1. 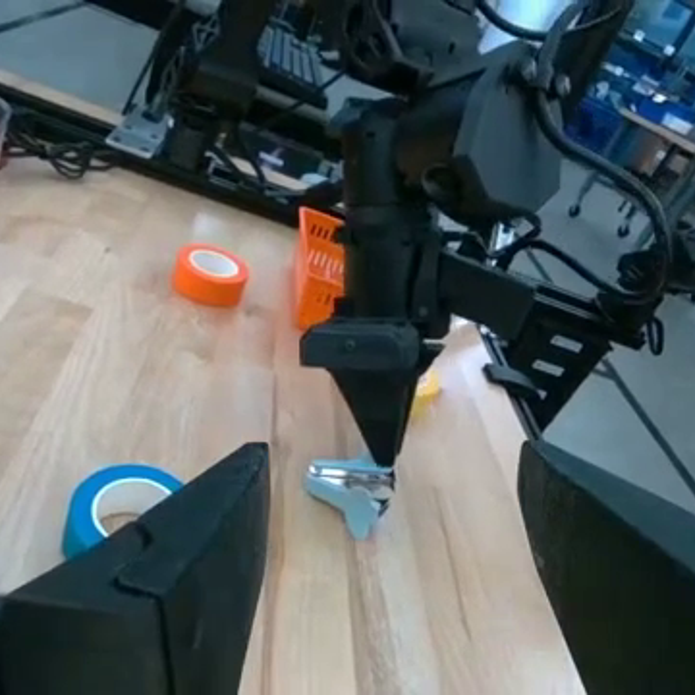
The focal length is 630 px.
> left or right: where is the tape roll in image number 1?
left
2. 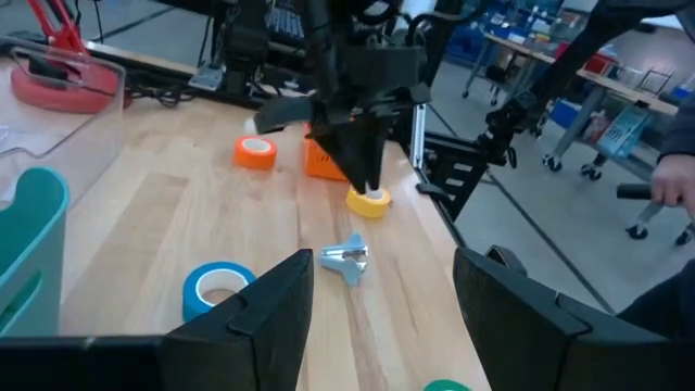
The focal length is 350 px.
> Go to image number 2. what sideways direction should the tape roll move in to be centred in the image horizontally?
right
